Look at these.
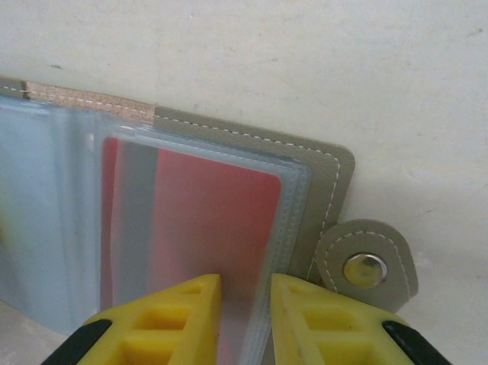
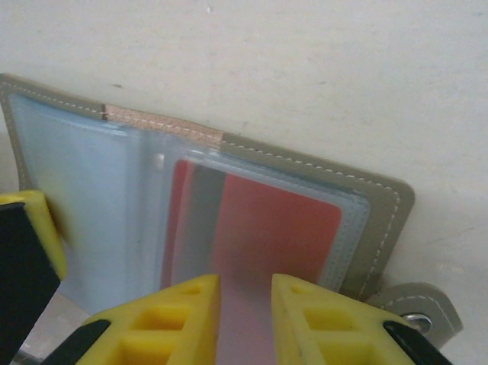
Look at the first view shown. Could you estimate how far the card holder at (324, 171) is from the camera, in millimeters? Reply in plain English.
I'd estimate 81 mm.
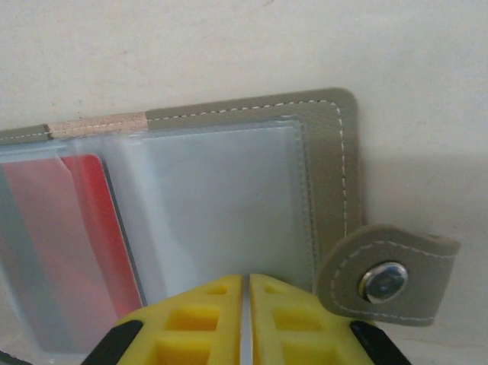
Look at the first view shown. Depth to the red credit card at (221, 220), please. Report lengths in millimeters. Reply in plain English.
Depth: 89 mm.
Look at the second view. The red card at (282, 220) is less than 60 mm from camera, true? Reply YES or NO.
NO
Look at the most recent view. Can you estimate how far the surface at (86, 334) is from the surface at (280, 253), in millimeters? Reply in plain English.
It comes to 98 mm.
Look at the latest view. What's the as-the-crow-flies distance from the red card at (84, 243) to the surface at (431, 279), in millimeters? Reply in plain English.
Around 108 mm, point to point.
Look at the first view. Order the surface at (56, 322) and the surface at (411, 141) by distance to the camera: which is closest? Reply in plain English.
That would be the surface at (411, 141).
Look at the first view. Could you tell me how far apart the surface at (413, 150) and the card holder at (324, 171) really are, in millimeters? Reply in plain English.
Best guess: 23 mm.
